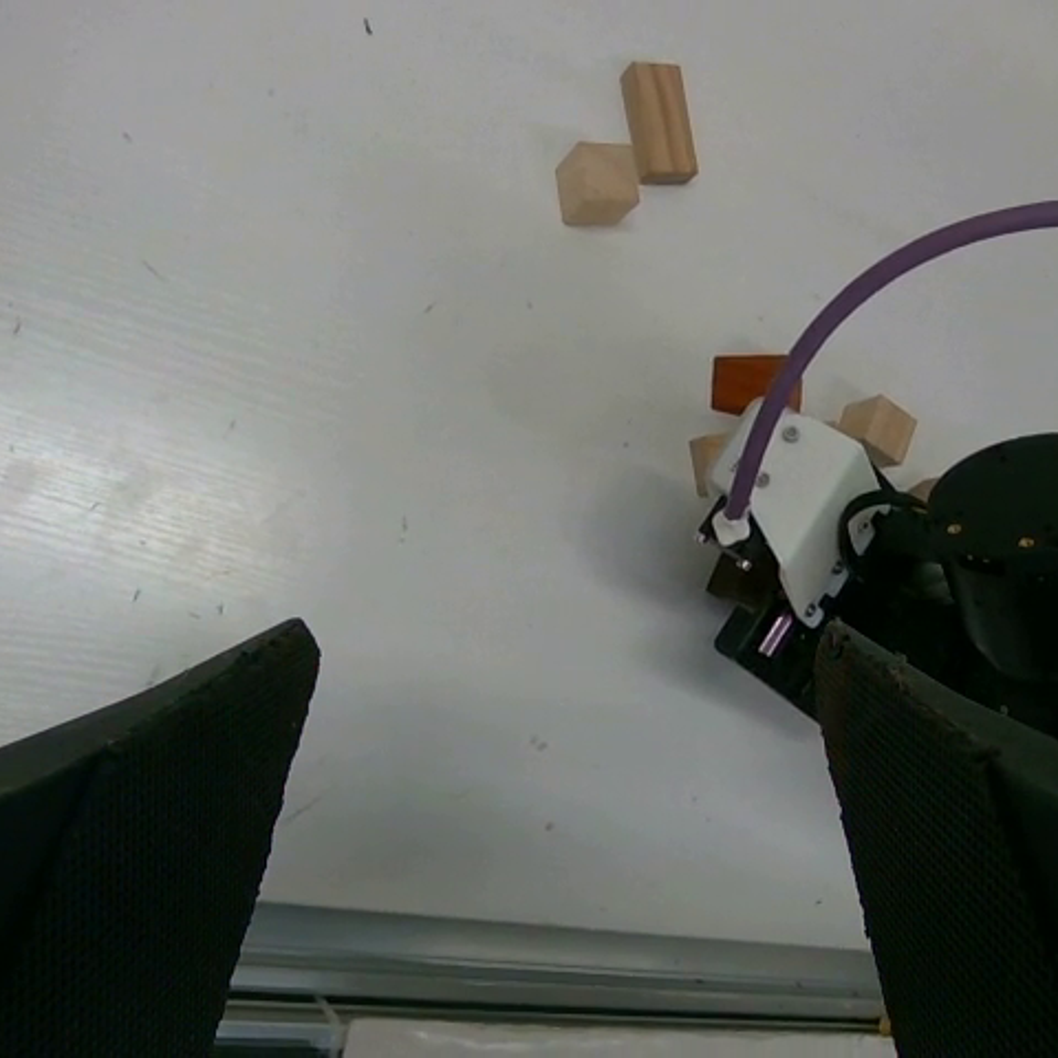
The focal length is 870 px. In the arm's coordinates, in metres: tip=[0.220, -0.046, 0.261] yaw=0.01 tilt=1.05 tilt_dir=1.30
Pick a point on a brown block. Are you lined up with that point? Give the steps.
Brown block: at (655, 104)
Where the gripper would land, going straight down: (334, 627)
Gap right in the image: about 0.147 m
Gap up in the image: about 0.270 m
Image right, in the arm's axes = (cos(yaw), sin(yaw)) = (cos(0.01), sin(0.01)) = (1.000, 0.010)
Image up, in the arm's axes = (-sin(yaw), cos(yaw)) = (-0.010, 1.000)
Move = gap right * image right + gap up * image up = 0.147 * (1.000, 0.010) + 0.270 * (-0.010, 1.000) = (0.144, 0.271) m
Goal = tip + move = (0.220, -0.046) + (0.144, 0.271) = (0.364, 0.225) m
Distance to move = sqrt(0.144^2 + 0.271^2) = 0.307 m
Lined up (within 0.02 m)? 0.307 >= 0.02, so no
